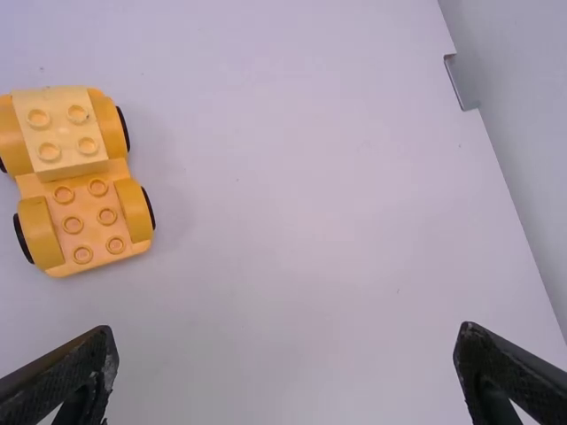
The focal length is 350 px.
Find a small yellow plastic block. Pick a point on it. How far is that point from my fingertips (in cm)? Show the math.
Where the fingertips would meet: at (287, 343), depth ~ 9.5 cm
Small yellow plastic block: at (64, 141), depth ~ 16.2 cm
Forward = object depth - fingertip depth = 16.2 - 9.5 = 6.7 cm
Right of the fingertips ~ -10.4 cm
Down from the fingertips ~ -7.0 cm
Distance = sqrt(forward**2 + right**2 + down**2) = sqrt(6.7**2 + (-10.4)**2 + (-7.0)**2) = 14.2 cm
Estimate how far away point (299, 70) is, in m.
0.28
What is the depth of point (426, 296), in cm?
30.3
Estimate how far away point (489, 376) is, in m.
0.08
